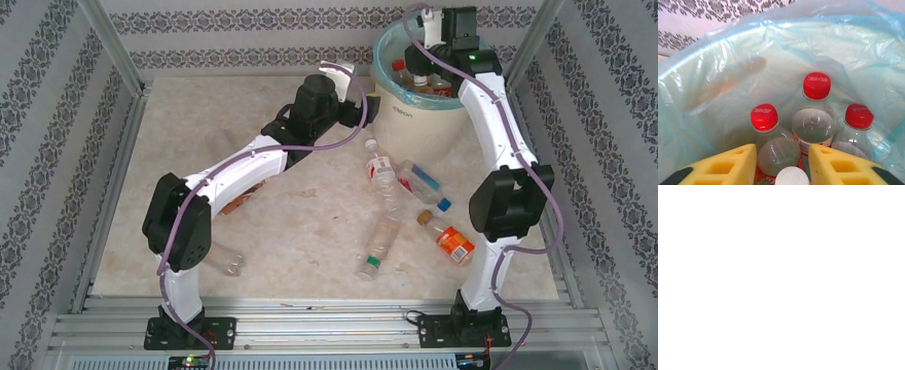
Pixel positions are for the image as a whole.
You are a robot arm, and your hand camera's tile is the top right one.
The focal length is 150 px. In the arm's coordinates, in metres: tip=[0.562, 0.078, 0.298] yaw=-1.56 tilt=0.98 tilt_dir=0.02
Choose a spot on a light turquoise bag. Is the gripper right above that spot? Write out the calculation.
Light turquoise bag: pixel (716, 96)
Going straight down, the gripper lands at: (782, 166)
Error right in the picture ≈ -0.058 m
Error up in the picture ≈ 0.049 m
Picture right, in the arm's axes = (cos(yaw), sin(yaw)) = (cos(-1.56), sin(-1.56)) = (0.011, -1.000)
Picture up, in the arm's axes = (-sin(yaw), cos(yaw)) = (1.000, 0.011)
Move = error right · picture right + error up · picture up = -0.058 · (0.011, -1.000) + 0.049 · (1.000, 0.011) = (0.048, 0.059) m
Target = tip + move = (0.562, 0.078) + (0.048, 0.059) = (0.610, 0.137) m
Distance to move = √(0.048² + 0.059²) = 0.076 m
Lined up (within 0.02 m)? 0.076 ≥ 0.02, so no
